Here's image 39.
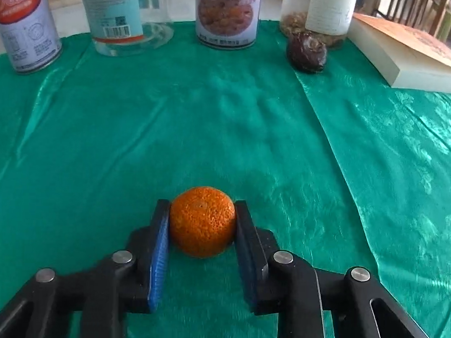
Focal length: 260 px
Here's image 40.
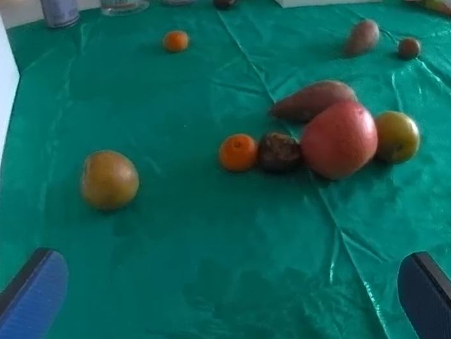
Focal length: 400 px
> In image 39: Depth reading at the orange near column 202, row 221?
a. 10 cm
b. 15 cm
a.
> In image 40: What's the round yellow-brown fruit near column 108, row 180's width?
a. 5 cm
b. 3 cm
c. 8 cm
a.
